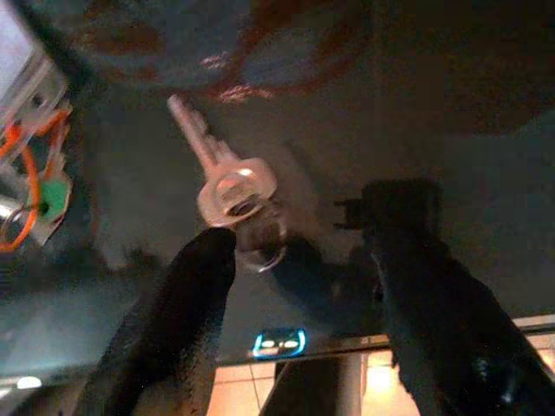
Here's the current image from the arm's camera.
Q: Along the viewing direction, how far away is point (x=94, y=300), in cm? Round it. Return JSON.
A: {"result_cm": 14}
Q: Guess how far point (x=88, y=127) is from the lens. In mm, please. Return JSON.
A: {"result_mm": 139}
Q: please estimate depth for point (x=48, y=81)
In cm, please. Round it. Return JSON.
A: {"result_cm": 13}
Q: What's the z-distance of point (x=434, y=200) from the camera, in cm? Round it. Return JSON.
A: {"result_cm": 11}
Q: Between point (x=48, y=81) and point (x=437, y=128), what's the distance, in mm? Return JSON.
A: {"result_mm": 137}
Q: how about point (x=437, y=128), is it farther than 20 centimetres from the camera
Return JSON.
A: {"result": false}
